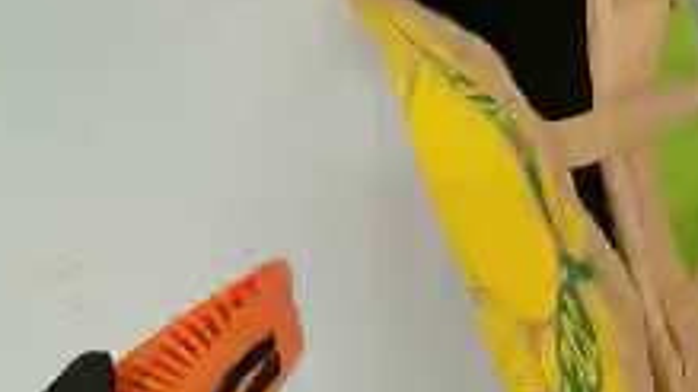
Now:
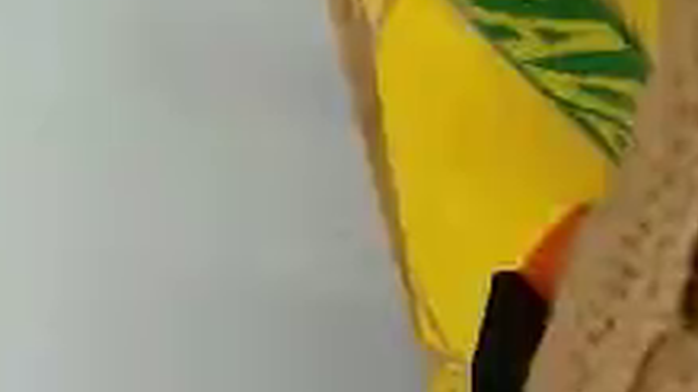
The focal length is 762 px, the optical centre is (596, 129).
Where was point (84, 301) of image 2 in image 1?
[329, 337]
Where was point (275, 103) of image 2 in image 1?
[413, 176]
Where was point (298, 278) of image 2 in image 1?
[456, 285]
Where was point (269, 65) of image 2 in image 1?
[403, 154]
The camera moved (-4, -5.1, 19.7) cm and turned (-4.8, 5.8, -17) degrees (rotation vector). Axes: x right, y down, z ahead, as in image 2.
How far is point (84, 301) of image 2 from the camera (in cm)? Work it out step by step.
In image 1: (329, 337)
Lens distortion: small
Corrected for the turn = (329, 337) rotated by (4.8, -5.8, 17) degrees = (203, 178)
Disparity in y = 178 − 301 = -123 px
Pixels from centre = 178 − 129 = 49 px
Depth = (focal length × move down − pixels from centre × move ahead) / disparity = (762 × (-5.1) − 49 × 19.7) / (-123) = (-3886.2 − 965.3) / (-123) = -4851.5 / (-123) = 39.4 cm
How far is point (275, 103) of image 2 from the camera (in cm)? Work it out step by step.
In image 1: (413, 176)
Lens distortion: small
Corrected for the turn = (413, 176) rotated by (4.8, -5.8, 17) degrees = (333, 44)
Disparity in y = 44 − 103 = -59 px
Pixels from centre = 44 − 129 = -85 px
Depth = (focal length × move down − pixels from centre × move ahead) / disparity = (762 × (-5.1) − (-85) × 19.7) / (-59) = (-3886.2 − (-1674.5)) / (-59) = -2211.7 / (-59) = 37.5 cm
